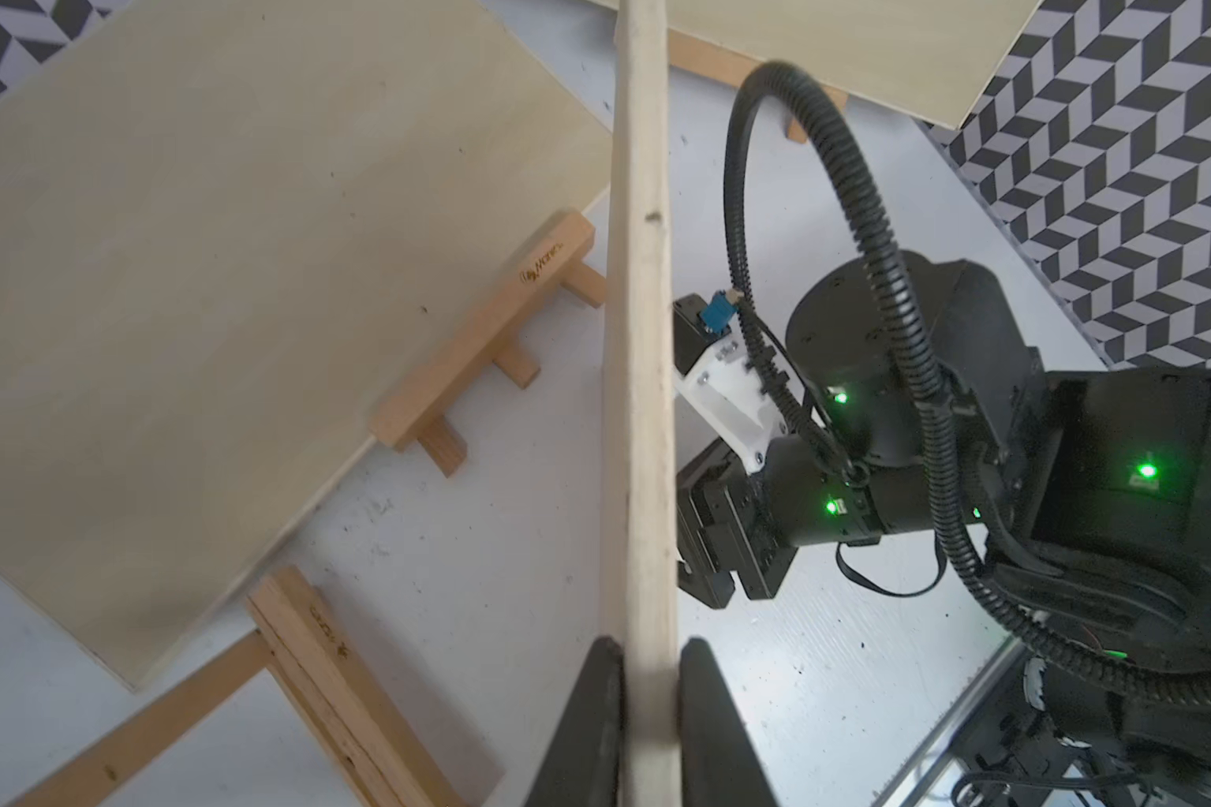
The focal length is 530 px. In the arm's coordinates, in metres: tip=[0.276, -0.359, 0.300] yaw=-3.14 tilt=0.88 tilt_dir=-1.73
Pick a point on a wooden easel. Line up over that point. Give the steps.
Wooden easel: pixel (299, 644)
Where the gripper would land: (609, 701)
Gap right in the picture ≈ -0.127 m
Gap up in the picture ≈ 0.007 m
Picture right, in the arm's axes = (cos(yaw), sin(yaw)) = (cos(-3.14), sin(-3.14)) = (-1.000, -0.002)
Picture up, in the arm's axes = (-sin(yaw), cos(yaw)) = (0.002, -1.000)
Move = gap right × picture right + gap up × picture up = -0.127 × (-1.000, -0.002) + 0.007 × (0.002, -1.000) = (0.127, -0.007) m
Target = tip + move = (0.276, -0.359) + (0.127, -0.007) = (0.403, -0.366) m
Length of the move = √(0.127² + (-0.007)²) = 0.127 m
Lined up before moving (within 0.02 m)? 0.127 ≥ 0.02, so no
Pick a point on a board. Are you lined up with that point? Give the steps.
Board: pixel (136, 296)
Where the gripper would land: (609, 701)
Gap right in the picture ≈ -0.276 m
Gap up in the picture ≈ 0.208 m
Picture right, in the arm's axes = (cos(yaw), sin(yaw)) = (cos(-3.14), sin(-3.14)) = (-1.000, -0.002)
Picture up, in the arm's axes = (-sin(yaw), cos(yaw)) = (0.002, -1.000)
Move = gap right × picture right + gap up × picture up = -0.276 × (-1.000, -0.002) + 0.208 × (0.002, -1.000) = (0.276, -0.207) m
Target = tip + move = (0.276, -0.359) + (0.276, -0.207) = (0.552, -0.566) m
Length of the move = √(0.276² + (-0.207)²) = 0.345 m
Lined up (within 0.02 m)? 0.345 ≥ 0.02, so no
